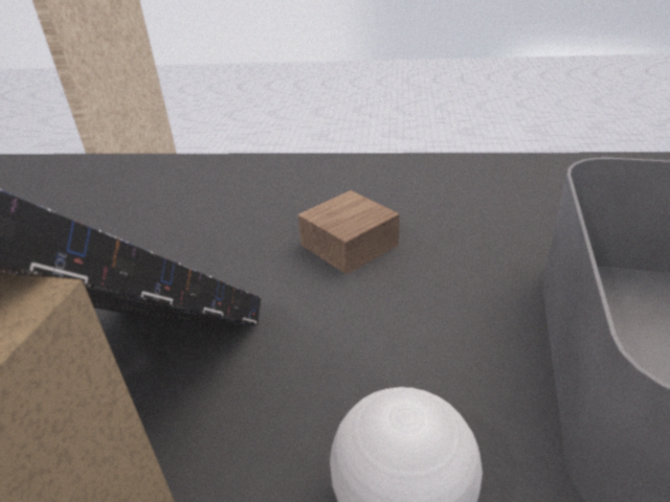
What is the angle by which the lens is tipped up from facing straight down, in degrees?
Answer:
56 deg
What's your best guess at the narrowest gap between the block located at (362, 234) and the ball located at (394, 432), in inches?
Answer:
5.2 in
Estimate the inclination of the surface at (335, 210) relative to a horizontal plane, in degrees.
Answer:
0 deg
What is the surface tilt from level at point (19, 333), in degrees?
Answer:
0 deg
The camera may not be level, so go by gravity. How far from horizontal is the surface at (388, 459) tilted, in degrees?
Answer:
36 deg
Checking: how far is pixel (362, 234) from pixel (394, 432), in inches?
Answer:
7.0 in
